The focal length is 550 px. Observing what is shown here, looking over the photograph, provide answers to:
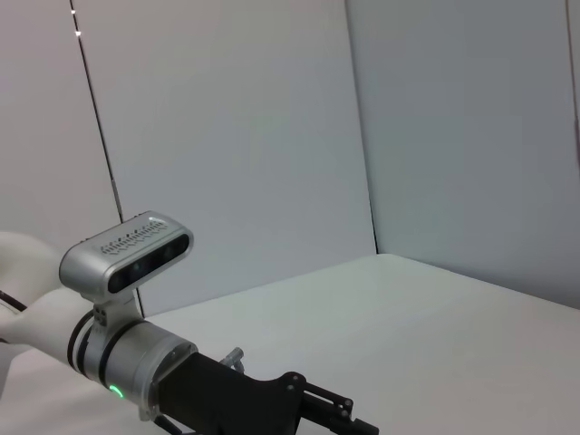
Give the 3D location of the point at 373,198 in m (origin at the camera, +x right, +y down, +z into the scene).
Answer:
(0.133, -0.035, 0.938)

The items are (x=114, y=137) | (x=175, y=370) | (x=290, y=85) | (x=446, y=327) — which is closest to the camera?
(x=175, y=370)

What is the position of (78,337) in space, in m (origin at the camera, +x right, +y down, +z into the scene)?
(-0.155, 0.085, 0.393)

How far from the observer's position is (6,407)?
57.9cm

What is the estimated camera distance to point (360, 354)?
570 mm

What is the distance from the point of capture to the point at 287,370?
56.2cm

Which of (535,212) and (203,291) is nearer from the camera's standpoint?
(535,212)

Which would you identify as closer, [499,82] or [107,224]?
[499,82]

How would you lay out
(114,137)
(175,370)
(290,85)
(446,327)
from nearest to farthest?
(175,370), (446,327), (114,137), (290,85)

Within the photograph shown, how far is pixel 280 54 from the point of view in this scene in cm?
84.3

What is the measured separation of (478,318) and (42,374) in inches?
20.06

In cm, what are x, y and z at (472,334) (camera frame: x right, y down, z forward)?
(18.5, 12.2, 57.8)

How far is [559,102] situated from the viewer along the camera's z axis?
1.920ft

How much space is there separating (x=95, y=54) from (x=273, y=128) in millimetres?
270

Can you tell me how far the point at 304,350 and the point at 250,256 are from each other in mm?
286

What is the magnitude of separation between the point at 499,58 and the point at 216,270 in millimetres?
492

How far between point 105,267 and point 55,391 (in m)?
0.324

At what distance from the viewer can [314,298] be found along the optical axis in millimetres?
773

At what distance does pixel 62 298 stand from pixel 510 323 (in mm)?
444

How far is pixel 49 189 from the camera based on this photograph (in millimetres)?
741

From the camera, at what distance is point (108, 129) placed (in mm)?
759

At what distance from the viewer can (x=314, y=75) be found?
34.24 inches

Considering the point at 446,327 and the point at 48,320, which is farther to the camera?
the point at 446,327
